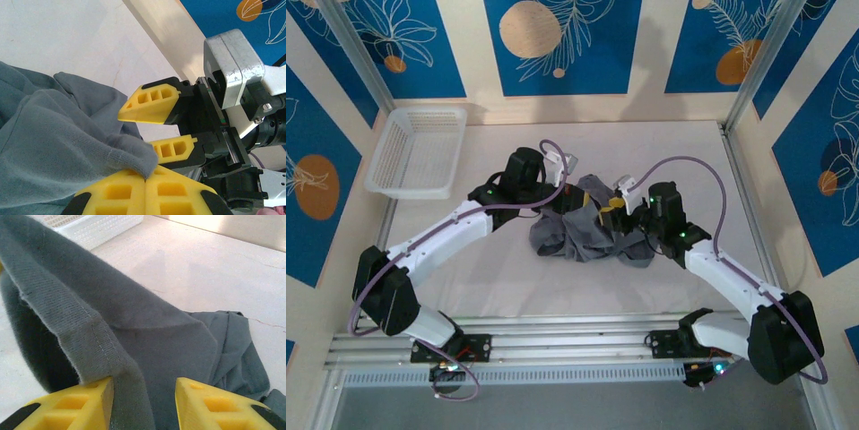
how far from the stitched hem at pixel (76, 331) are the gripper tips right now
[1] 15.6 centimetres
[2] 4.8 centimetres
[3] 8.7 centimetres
[2]

